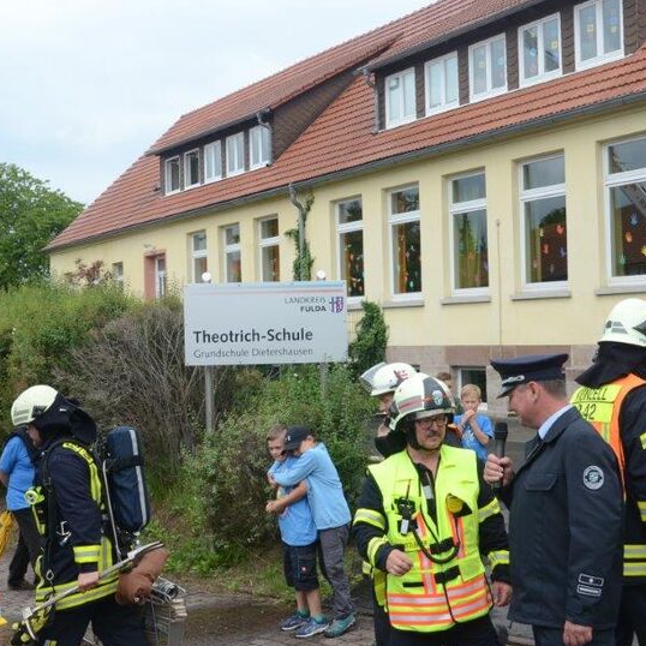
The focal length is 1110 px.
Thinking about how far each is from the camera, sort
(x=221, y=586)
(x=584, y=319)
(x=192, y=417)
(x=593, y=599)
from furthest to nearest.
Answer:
(x=584, y=319), (x=192, y=417), (x=221, y=586), (x=593, y=599)

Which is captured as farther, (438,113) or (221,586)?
(438,113)

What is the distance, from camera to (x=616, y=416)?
488 cm

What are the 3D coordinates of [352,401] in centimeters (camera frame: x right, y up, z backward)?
(28, -74, -1047)

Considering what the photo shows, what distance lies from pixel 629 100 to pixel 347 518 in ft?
32.7

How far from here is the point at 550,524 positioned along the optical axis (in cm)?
441

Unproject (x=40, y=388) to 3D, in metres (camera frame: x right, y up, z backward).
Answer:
(-1.55, -0.36, -6.05)

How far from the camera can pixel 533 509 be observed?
448cm

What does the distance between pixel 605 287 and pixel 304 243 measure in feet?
28.7

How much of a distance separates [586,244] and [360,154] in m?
6.67

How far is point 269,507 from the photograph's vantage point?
8253 mm

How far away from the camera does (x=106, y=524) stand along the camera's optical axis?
236 inches

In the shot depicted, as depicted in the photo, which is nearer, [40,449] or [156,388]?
[40,449]

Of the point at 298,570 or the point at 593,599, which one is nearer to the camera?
the point at 593,599

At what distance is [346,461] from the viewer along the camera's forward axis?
1012 cm

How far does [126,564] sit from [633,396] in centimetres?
272

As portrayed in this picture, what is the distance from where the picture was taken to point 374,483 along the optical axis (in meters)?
4.92

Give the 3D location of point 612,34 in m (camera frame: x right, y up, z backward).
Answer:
(4.60, 4.59, -17.60)

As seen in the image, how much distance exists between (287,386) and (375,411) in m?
1.49

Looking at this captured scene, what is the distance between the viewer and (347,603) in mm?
8221

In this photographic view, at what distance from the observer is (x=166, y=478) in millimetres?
13125

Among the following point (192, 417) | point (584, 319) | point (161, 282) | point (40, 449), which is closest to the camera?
point (40, 449)

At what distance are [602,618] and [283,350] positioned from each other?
24.2ft
